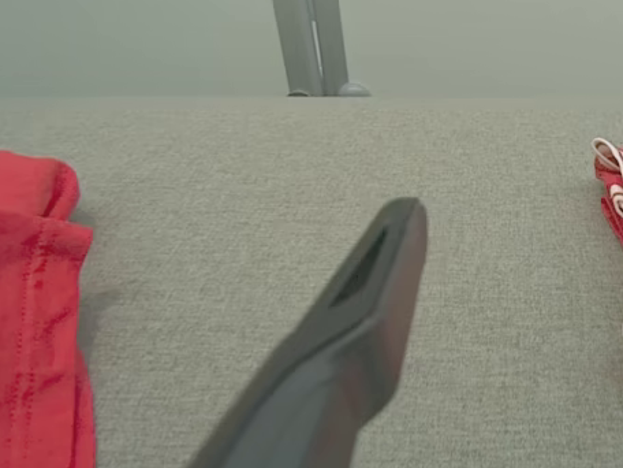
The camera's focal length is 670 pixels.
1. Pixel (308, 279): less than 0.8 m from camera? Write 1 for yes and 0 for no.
1
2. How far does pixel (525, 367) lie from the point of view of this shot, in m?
0.259 m
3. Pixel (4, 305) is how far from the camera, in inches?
11.3 in
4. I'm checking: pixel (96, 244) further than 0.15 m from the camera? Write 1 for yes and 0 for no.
1
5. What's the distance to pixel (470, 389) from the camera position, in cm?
25.6 cm
